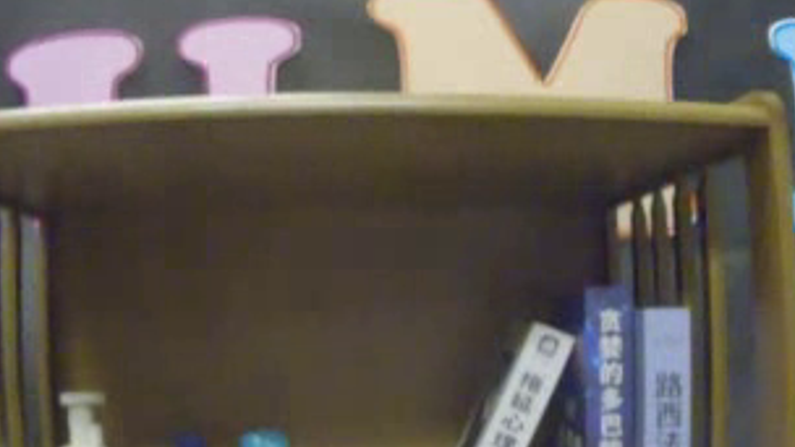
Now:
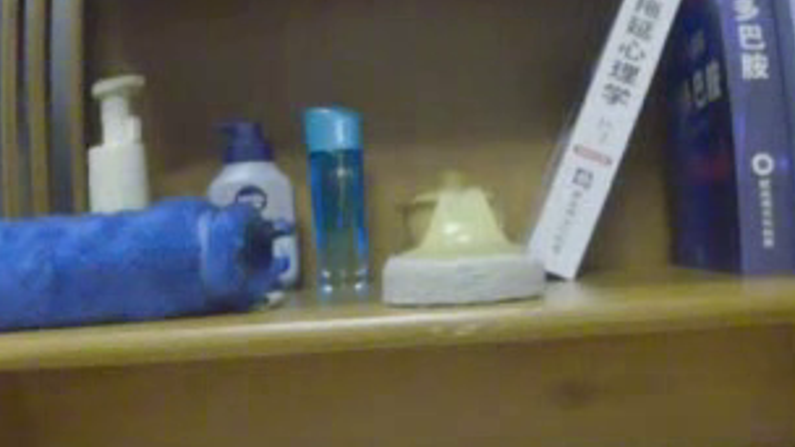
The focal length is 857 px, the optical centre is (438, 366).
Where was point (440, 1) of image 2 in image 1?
[363, 306]
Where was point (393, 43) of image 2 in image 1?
[321, 338]
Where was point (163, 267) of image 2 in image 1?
out of view
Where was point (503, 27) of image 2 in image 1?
[418, 331]
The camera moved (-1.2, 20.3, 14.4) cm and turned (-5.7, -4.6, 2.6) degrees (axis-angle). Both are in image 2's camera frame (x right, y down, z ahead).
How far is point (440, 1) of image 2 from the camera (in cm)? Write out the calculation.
Same point in image 1: (363, 306)
Lens distortion: too large to triangulate
Depth ~ 64.7 cm
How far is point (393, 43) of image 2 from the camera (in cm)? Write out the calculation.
Same point in image 1: (321, 338)
Lens distortion: too large to triangulate
Depth ~ 65.0 cm
